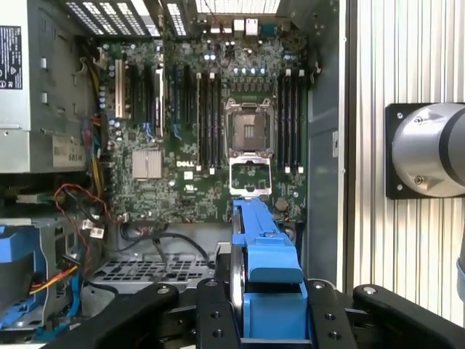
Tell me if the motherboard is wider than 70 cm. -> No
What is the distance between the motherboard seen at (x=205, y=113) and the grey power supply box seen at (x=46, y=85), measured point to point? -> Approx. 20.8 cm
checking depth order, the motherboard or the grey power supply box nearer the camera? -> The grey power supply box
